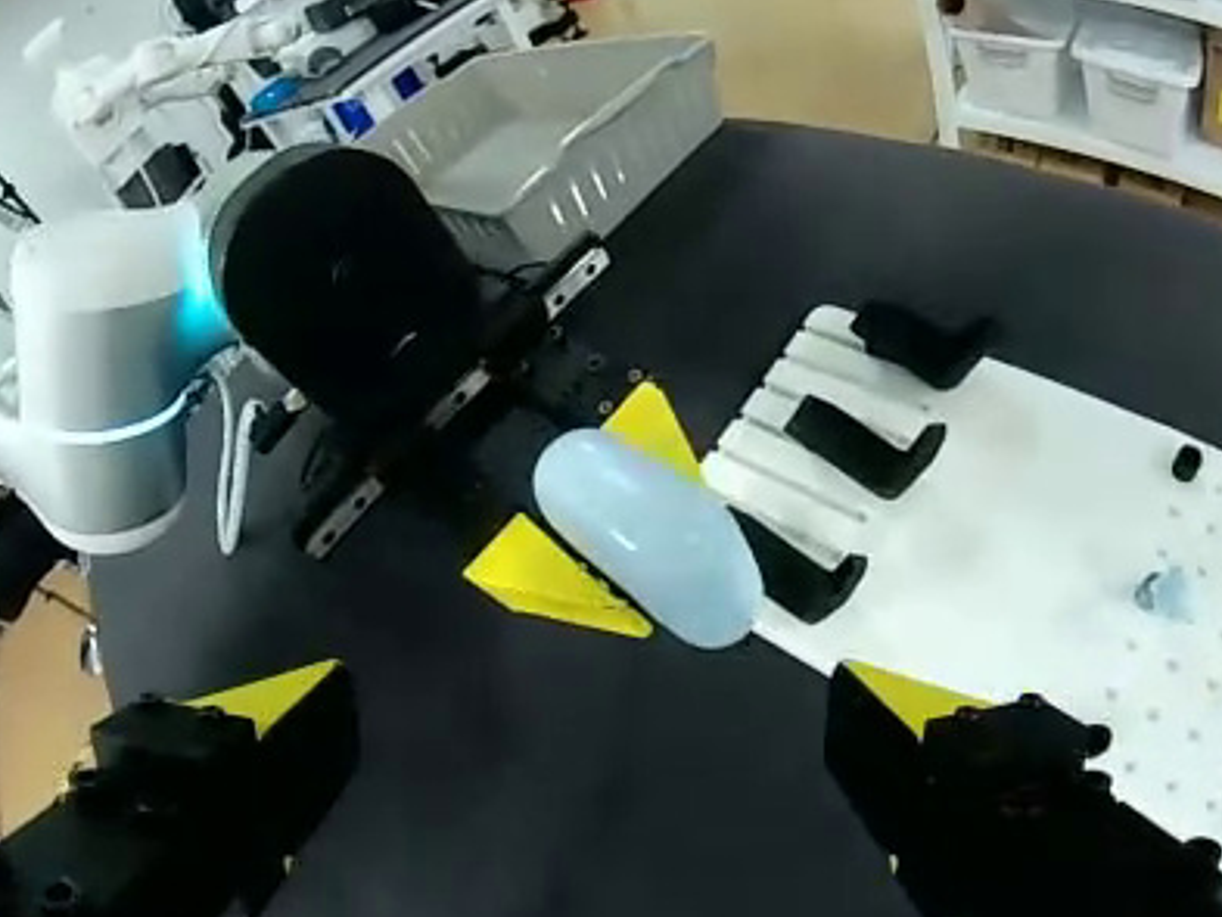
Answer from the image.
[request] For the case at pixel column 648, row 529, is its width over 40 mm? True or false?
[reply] false
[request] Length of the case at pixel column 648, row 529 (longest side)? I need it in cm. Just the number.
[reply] 6
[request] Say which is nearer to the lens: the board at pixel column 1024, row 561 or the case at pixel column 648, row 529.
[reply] case
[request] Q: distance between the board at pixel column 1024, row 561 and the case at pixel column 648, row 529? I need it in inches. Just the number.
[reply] 7
